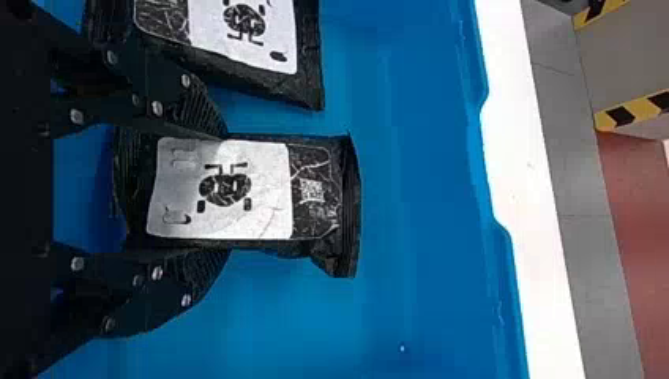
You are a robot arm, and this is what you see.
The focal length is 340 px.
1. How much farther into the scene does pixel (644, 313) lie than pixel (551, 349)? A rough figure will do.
58in
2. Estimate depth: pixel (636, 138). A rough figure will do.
84in
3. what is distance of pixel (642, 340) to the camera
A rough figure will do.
69in
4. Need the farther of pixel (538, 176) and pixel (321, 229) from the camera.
pixel (538, 176)
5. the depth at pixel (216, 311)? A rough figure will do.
8in
